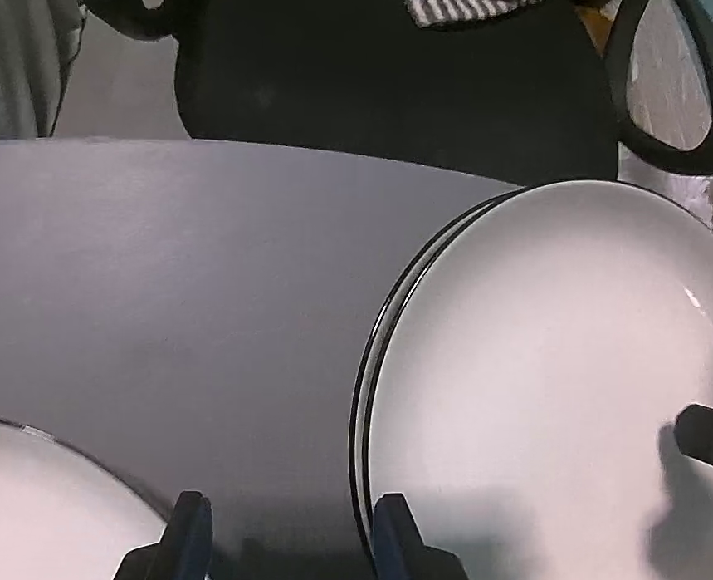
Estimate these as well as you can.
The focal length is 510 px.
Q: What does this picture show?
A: White plates with dark rims sit on a grey table, with a black chair behind it and dark gripper fingers at the bottom edge.
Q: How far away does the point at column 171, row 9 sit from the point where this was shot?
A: 41.9 cm
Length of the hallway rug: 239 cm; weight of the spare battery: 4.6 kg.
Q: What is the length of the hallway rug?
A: 239 cm
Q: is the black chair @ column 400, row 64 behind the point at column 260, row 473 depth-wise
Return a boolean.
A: true
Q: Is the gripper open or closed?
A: Open
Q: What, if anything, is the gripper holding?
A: Nothing
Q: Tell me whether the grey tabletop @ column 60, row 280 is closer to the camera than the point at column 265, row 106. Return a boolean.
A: true
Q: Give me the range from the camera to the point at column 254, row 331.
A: 17.0 cm
